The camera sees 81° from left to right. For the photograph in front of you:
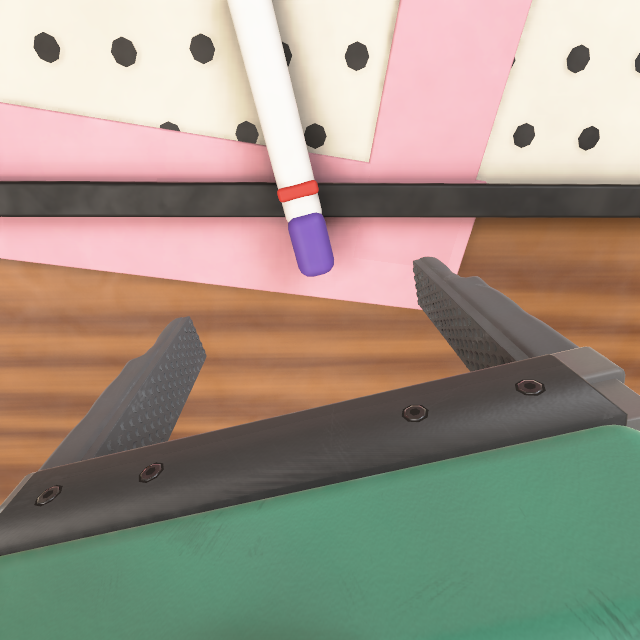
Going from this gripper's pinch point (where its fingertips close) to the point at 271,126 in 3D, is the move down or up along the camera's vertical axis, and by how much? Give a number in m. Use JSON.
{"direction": "up", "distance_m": 0.129}

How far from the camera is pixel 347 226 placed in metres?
0.317

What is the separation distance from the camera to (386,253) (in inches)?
12.94

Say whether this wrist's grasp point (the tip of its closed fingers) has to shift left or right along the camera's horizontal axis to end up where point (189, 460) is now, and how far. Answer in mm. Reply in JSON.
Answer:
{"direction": "left", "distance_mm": 17}

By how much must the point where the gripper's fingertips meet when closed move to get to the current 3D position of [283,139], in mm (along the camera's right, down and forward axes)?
(-18, -121, 75)

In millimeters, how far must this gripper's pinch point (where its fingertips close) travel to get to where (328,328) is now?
178

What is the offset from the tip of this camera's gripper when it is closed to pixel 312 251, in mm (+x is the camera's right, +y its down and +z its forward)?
(2, -47, 96)

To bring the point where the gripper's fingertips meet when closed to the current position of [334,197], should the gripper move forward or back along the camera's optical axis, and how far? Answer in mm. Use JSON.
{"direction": "forward", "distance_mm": 108}

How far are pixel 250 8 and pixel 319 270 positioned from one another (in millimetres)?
172

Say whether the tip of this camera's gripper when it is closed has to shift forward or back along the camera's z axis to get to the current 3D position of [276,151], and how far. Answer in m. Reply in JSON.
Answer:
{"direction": "forward", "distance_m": 0.078}

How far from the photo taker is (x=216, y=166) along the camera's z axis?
11.48 inches

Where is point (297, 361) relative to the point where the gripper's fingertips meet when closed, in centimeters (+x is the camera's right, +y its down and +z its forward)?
(-1.5, 4.7, 19.0)

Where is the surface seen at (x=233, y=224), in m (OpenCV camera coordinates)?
(-0.072, -0.080, 0.312)

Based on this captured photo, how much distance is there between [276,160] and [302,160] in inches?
0.73

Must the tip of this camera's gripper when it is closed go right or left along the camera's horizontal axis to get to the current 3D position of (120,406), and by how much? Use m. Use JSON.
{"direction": "left", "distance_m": 0.056}

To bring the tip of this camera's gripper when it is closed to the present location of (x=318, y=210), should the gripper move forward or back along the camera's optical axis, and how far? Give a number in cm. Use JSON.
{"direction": "forward", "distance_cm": 9.4}

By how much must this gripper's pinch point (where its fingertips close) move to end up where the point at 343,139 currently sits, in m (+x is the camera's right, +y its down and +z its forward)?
(0.025, -0.135, 0.104)

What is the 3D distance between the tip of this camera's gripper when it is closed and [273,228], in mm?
151

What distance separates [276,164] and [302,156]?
0.019 meters

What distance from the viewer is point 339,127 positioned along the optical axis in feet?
0.940
